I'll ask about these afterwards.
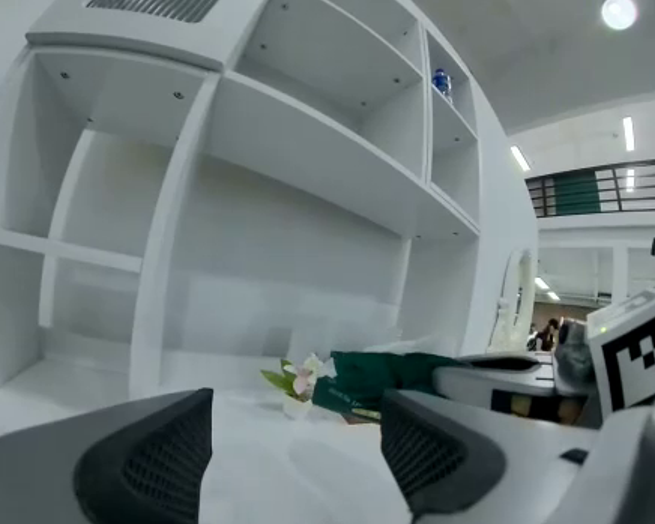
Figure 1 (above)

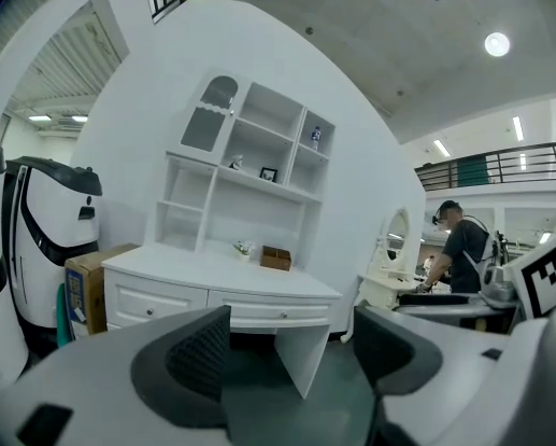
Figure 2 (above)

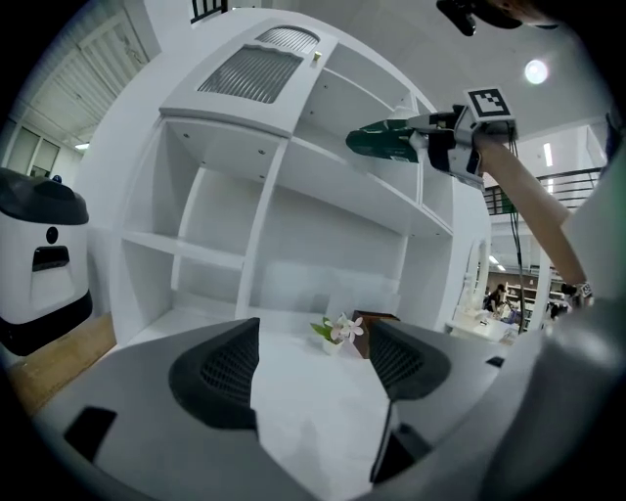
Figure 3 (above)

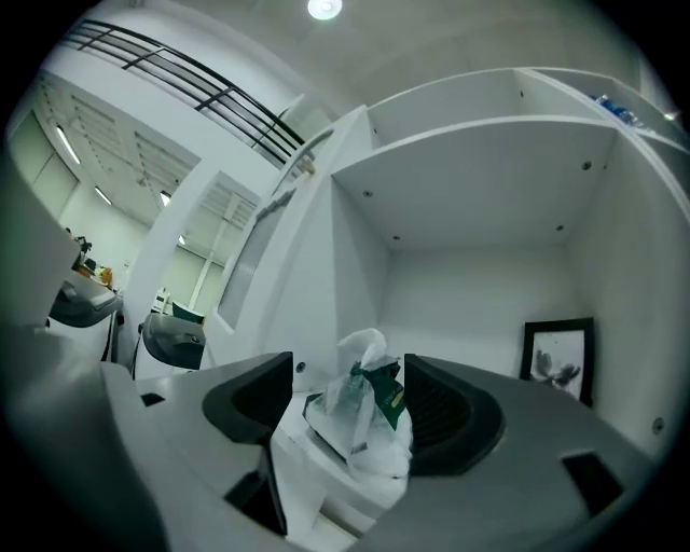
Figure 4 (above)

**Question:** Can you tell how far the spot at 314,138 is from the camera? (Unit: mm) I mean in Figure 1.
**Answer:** 350 millimetres

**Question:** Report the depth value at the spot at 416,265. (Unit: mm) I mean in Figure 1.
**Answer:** 756 millimetres

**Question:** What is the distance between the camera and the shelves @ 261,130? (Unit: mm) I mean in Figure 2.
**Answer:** 947 millimetres

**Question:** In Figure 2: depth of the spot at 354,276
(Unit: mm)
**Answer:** 1460 millimetres

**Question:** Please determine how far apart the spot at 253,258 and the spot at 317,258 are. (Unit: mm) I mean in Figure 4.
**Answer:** 132 millimetres

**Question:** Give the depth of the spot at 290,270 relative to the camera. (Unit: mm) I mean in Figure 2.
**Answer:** 1038 millimetres

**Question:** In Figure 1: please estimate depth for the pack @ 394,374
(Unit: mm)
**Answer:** 206 millimetres

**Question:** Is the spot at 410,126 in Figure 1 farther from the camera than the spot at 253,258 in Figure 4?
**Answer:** Yes

